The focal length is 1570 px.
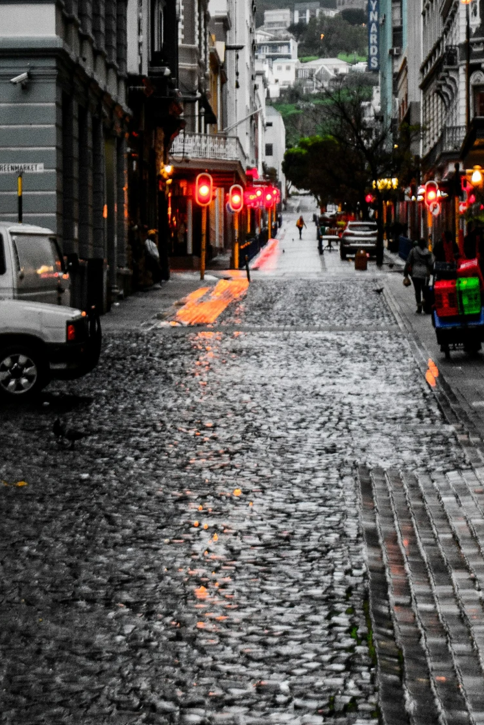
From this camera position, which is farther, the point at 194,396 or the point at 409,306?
the point at 409,306

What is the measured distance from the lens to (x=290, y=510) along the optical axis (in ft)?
32.3

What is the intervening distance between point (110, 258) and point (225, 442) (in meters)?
26.4

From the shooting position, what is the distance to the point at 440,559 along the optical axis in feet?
27.6

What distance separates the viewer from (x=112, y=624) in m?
6.93

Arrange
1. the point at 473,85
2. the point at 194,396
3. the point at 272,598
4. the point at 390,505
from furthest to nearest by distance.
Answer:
the point at 473,85
the point at 194,396
the point at 390,505
the point at 272,598

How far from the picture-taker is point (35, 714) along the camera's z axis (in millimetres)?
5586

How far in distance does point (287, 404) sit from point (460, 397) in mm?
2009

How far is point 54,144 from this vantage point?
98.2 ft

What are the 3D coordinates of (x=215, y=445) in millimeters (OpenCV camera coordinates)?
(-215, 666, 12787)

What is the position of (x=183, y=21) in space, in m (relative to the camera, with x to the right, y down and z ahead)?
(-2.93, -16.90, 77.09)

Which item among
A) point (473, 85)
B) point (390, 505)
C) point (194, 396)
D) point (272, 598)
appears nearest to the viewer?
point (272, 598)

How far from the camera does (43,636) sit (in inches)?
265

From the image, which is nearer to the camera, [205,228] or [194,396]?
[194,396]

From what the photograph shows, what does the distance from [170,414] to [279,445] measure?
7.83 ft

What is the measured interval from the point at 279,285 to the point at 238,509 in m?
32.2

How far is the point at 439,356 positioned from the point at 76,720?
1643 centimetres

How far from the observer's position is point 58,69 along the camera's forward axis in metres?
30.0

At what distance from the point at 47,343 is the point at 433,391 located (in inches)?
164

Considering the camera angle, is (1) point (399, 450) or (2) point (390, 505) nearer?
(2) point (390, 505)

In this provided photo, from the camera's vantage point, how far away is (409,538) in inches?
354

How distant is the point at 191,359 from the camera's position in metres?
21.0

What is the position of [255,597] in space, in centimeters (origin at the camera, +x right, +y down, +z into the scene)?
(6, 110, 745)
